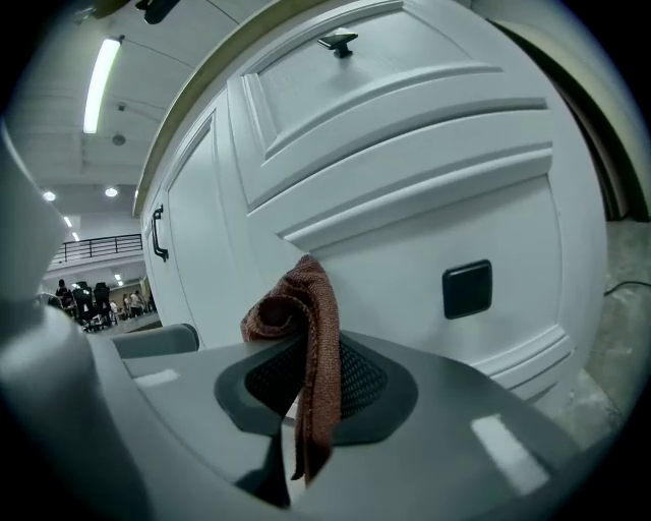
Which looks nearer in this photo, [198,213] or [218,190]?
[218,190]

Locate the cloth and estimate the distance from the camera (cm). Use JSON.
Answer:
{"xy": [302, 305], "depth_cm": 9.5}

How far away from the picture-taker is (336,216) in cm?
9.9

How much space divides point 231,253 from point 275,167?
100 millimetres

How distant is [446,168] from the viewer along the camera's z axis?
0.070 meters

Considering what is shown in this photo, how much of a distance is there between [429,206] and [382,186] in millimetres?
31

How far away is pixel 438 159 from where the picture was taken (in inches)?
2.76

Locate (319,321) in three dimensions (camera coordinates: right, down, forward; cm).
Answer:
(-0.4, 4.2, 9.4)

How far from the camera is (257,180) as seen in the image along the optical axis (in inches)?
4.72

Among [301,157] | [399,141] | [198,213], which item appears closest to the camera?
[399,141]

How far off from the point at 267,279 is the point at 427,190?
138mm

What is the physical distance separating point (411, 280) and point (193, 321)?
1.176 ft

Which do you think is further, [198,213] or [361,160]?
[198,213]

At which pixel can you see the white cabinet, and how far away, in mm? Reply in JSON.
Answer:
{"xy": [387, 205], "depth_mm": 86}

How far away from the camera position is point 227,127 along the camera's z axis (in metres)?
0.133

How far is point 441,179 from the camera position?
0.072 metres

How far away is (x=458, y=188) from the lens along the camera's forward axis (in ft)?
0.231

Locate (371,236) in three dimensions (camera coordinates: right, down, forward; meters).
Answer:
(0.030, -0.012, 0.098)

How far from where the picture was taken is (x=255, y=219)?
125mm
